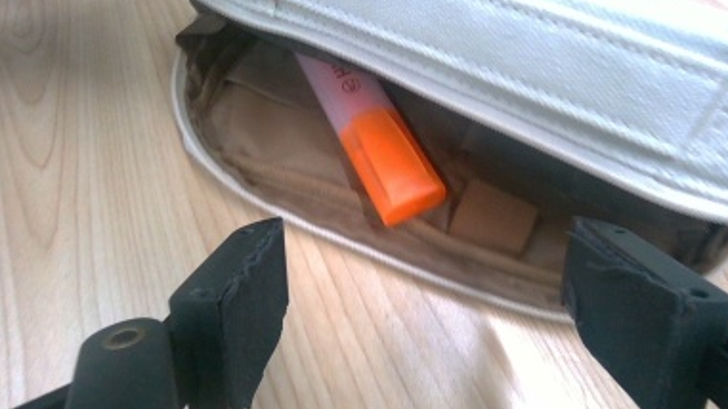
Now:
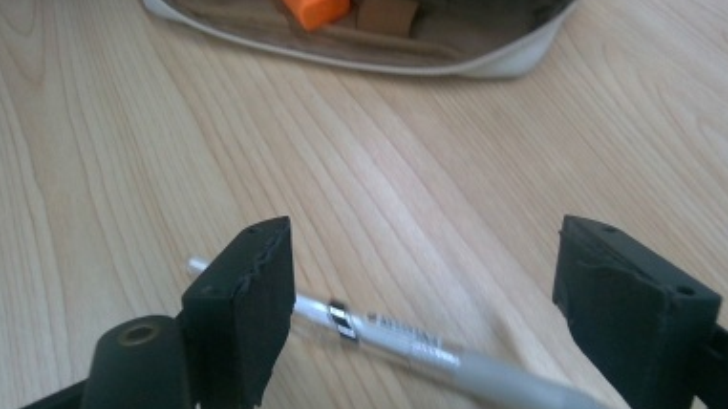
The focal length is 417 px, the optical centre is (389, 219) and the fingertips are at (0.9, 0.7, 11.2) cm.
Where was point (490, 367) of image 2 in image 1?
out of view
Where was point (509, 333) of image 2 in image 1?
out of view
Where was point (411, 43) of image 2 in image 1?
[525, 268]
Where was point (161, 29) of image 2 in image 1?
[203, 181]
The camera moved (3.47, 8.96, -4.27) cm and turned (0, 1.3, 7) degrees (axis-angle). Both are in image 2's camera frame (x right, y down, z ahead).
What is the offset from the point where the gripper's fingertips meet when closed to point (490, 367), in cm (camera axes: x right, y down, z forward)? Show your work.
In image 1: out of view, so can't triangulate
Depth ≈ 12.1 cm
Right of the camera = (x - centre x) × depth / focal length = (490 - 389) × 12.1 / 417 = 2.9 cm
Down from the camera = (y - centre y) × depth / focal length = (367 - 219) × 12.1 / 417 = 4.3 cm
Offset = (right, down, depth) - fingertips = (2.9, 4.3, 12.1) - (0.9, 0.7, 11.2) = (2.0, 3.6, 0.9) cm
Would closing now pinch that exact spot? no
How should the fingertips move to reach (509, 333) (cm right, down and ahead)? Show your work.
In image 1: out of view, so can't triangulate
Depth ≈ 13.3 cm
Right of the camera = (x - centre x) × depth / focal length = (509 - 389) × 13.3 / 417 = 3.8 cm
Down from the camera = (y - centre y) × depth / focal length = (333 - 219) × 13.3 / 417 = 3.6 cm
Offset = (right, down, depth) - fingertips = (3.8, 3.6, 13.3) - (0.9, 0.7, 11.2) = (2.9, 2.9, 2.1) cm
Would closing now pinch that exact spot? no
